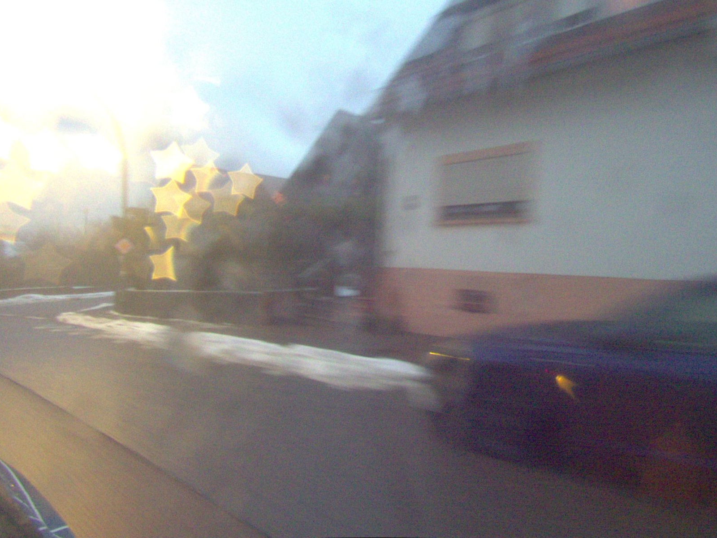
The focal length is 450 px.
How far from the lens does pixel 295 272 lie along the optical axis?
13826 millimetres

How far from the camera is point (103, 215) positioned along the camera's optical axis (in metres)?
15.5

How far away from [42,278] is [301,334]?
109 feet

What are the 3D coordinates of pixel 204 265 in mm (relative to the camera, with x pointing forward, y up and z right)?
(14149, 121, -4769)

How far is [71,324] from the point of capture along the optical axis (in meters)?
15.0

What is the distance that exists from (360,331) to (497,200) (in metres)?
4.00

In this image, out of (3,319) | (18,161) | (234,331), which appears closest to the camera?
(18,161)

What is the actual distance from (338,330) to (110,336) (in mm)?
5950

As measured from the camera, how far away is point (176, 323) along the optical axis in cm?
1331

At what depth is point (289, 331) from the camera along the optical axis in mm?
10686

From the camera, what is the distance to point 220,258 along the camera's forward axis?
49.7 feet

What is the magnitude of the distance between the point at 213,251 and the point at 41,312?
42.4ft

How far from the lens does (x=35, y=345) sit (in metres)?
10.7

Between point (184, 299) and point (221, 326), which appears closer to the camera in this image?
point (221, 326)

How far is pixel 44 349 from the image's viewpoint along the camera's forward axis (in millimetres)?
9935

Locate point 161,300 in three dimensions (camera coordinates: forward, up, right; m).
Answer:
(14.73, -0.97, -6.32)

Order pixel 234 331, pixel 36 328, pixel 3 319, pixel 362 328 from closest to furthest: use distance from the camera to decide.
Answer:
1. pixel 362 328
2. pixel 234 331
3. pixel 36 328
4. pixel 3 319

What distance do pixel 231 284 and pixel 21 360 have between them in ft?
21.4

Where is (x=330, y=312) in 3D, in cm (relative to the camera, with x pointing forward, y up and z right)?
(1100, -102, -69)

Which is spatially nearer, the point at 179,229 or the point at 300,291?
the point at 300,291

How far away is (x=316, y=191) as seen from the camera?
2598cm

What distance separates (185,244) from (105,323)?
3.78 m

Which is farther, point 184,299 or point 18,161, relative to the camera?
point 184,299
